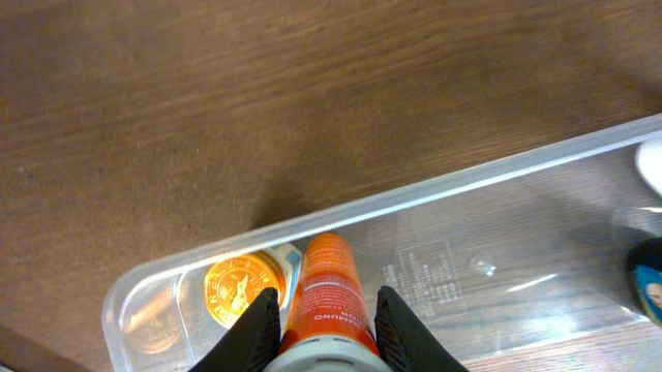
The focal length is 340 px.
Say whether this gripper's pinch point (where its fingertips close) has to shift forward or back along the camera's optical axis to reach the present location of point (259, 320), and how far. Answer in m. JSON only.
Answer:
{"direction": "back", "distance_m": 0.022}

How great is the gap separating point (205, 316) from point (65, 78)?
0.602 ft

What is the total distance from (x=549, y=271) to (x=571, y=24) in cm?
14.6

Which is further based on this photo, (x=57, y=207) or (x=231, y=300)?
(x=57, y=207)

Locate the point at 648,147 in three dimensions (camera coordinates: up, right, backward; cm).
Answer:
(2.2, 17.4, -18.3)

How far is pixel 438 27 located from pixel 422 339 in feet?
0.622

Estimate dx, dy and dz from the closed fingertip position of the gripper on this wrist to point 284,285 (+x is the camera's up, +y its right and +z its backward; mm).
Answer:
(-15, -22, -70)

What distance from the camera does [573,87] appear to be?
0.195 metres

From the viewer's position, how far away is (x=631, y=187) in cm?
19.4

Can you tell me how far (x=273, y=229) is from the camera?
0.114m

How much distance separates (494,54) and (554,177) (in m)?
0.081

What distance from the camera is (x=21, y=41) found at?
223mm

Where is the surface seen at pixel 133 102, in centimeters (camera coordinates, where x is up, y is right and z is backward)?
(5.5, -12.9, -21.8)

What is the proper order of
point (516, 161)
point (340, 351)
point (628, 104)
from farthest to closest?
point (628, 104) → point (516, 161) → point (340, 351)

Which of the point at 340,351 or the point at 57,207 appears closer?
the point at 340,351

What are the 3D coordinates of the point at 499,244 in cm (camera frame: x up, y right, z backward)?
(-3.5, 10.1, -20.2)

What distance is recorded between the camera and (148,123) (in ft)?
0.713

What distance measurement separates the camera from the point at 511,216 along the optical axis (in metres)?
0.201

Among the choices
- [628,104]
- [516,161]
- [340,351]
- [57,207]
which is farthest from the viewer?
[57,207]

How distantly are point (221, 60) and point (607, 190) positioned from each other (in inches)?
9.70

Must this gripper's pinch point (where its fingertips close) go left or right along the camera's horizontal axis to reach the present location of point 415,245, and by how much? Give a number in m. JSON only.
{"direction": "right", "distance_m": 0.052}

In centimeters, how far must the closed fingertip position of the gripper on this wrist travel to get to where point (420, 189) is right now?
4.7

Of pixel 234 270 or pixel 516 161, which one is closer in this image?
pixel 516 161

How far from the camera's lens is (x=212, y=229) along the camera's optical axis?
21.7 cm

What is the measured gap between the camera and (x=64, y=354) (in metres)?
0.230

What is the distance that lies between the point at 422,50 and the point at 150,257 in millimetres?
219

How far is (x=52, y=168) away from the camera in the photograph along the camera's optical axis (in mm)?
225
